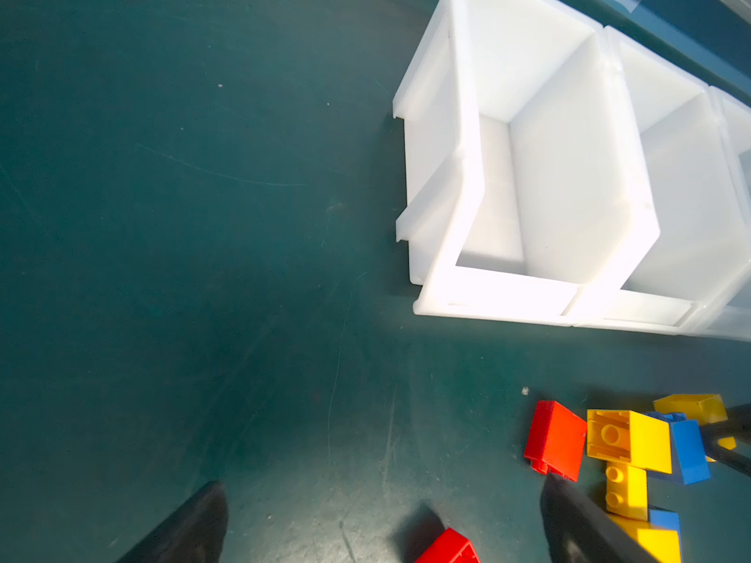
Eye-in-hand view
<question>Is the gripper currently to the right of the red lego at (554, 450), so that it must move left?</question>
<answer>nope</answer>
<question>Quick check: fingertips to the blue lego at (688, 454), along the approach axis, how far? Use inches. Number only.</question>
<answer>3.5</answer>
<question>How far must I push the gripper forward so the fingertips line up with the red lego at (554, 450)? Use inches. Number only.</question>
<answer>3.0</answer>
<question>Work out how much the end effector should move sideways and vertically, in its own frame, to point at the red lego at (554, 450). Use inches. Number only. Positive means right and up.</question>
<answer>+4.4, -3.2</answer>
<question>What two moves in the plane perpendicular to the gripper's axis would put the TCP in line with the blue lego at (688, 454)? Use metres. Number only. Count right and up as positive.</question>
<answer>+0.217, -0.102</answer>
